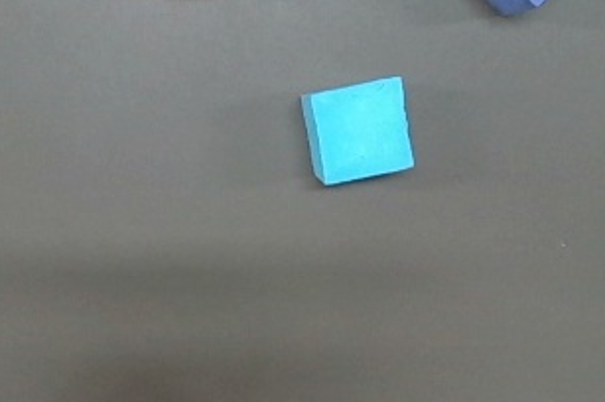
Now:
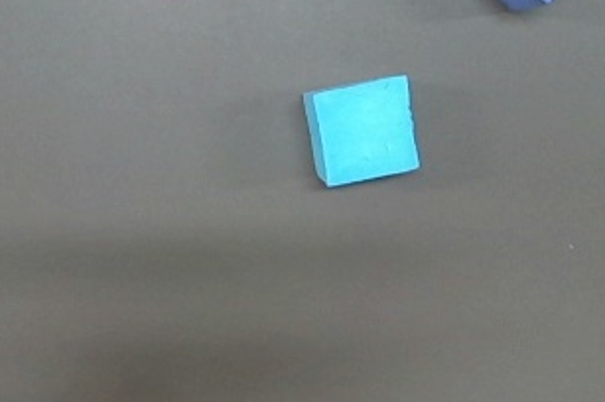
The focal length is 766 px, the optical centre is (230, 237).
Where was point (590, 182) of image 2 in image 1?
[581, 181]
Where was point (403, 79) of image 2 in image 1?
[397, 81]
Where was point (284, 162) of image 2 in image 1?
[283, 163]
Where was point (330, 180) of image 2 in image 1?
[326, 179]
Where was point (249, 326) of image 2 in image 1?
[249, 323]
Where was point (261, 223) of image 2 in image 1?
[260, 222]
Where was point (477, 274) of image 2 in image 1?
[472, 272]
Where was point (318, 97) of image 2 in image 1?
[315, 98]
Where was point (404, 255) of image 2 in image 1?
[401, 253]
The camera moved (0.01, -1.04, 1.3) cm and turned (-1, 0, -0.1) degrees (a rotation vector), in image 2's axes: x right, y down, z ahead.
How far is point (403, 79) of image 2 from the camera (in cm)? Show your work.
Match in image 1: (397, 81)
Lens distortion: small
Without the rotation = (397, 81) rotated by (1, 0, 0.1) degrees = (398, 67)
Disparity in y = 67 - 79 = -12 px
Pixels from centre = 67 - 237 = -170 px
Depth = (focal length * move down - pixels from centre * move ahead) / disparity = (766 * (-1.04) - (-170) * 1.3) / (-12) = (-796.64 - (-221)) / (-12) = -575.64 / (-12) = 48.0 cm
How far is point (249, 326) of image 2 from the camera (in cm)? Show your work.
Match in image 1: (249, 323)
Lens distortion: small
Without the rotation = (249, 323) rotated by (1, 0, 0.1) degrees = (249, 310)
Disparity in y = 310 - 326 = -16 px
Pixels from centre = 310 - 237 = 73 px
Depth = (focal length * move down - pixels from centre * move ahead) / disparity = (766 * (-1.04) - 73 * 1.3) / (-16) = (-796.64 - 94.9) / (-16) = -891.54 / (-16) = 55.7 cm
